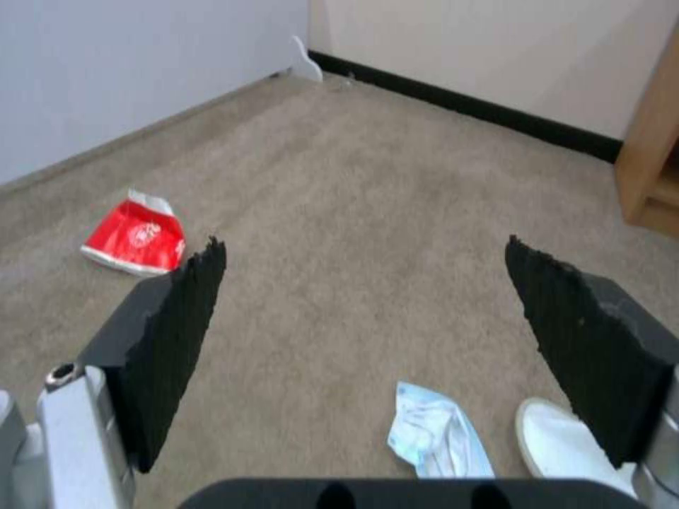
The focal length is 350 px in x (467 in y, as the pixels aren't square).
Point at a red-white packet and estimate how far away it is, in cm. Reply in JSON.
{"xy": [138, 239], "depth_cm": 58.5}
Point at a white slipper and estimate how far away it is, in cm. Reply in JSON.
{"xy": [559, 447], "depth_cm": 39.8}
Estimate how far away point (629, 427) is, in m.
0.078
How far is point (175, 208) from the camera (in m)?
0.709
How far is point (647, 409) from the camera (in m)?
0.075
